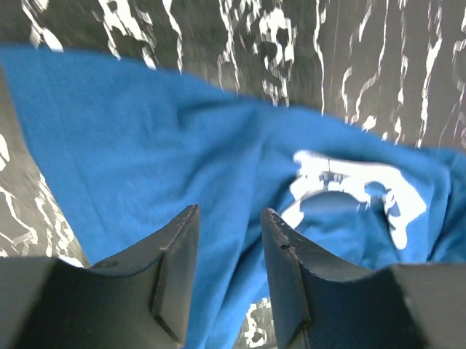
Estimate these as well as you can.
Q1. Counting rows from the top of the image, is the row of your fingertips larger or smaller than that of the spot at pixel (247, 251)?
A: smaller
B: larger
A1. A

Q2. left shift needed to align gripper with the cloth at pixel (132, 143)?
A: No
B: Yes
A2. B

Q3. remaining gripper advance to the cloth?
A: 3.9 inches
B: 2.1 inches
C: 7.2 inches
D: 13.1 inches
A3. A

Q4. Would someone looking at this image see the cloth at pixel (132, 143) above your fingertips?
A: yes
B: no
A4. A

